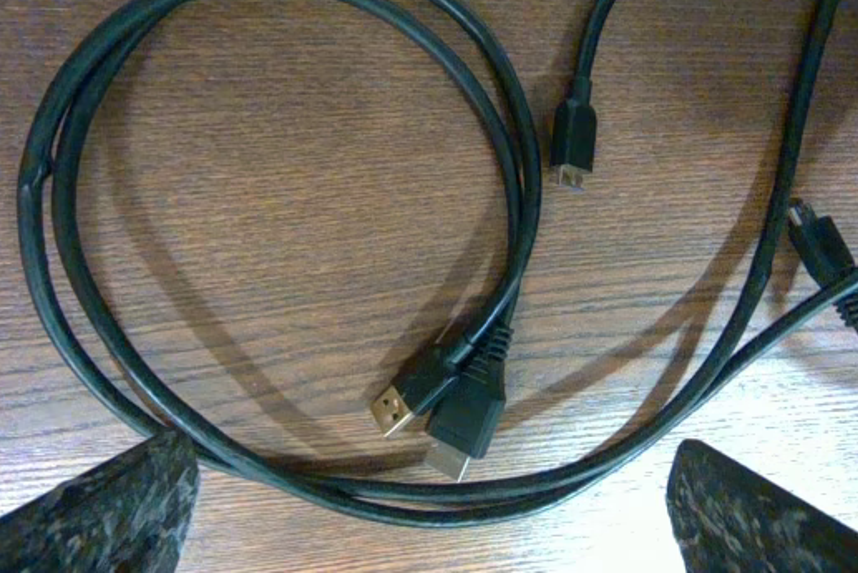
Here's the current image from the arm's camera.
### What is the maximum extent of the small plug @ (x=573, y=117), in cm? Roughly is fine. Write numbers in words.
three centimetres

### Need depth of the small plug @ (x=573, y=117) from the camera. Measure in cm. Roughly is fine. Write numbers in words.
seventeen centimetres

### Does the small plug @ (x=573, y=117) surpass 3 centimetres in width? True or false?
false

